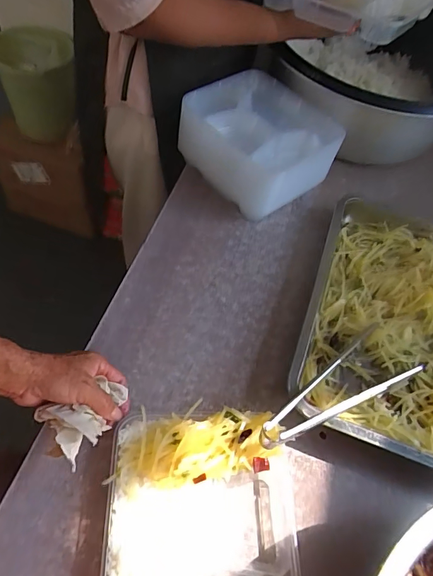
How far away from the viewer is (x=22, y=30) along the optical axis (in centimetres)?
116.8

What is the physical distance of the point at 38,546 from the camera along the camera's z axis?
39.6cm

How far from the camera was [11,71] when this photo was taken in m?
1.161

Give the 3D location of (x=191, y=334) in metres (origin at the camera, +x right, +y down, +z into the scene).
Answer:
(-0.032, 0.060, 0.537)

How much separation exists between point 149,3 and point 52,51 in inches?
33.39

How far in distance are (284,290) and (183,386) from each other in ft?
0.658

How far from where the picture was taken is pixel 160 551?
0.391 metres

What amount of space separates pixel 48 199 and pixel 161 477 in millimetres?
1234

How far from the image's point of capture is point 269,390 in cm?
50.2

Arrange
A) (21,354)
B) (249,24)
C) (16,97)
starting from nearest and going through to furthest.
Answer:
(21,354) < (249,24) < (16,97)

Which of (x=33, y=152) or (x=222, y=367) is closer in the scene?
(x=222, y=367)

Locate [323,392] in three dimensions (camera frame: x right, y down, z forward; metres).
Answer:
(0.129, 0.126, 0.498)

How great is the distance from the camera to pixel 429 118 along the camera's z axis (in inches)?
23.62

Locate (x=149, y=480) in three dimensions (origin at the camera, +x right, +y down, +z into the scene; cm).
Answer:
(-6.6, 19.1, 40.8)

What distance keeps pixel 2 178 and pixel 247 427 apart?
1329 millimetres

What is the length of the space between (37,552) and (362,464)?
1.173ft

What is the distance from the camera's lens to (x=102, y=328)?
527 millimetres

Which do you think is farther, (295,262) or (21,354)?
(295,262)

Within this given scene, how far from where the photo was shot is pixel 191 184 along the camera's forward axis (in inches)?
27.03

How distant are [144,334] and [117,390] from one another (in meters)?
0.097

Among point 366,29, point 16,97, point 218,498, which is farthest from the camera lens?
point 16,97

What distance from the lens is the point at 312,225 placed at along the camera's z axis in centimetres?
64.9

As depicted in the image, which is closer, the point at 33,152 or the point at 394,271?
the point at 394,271
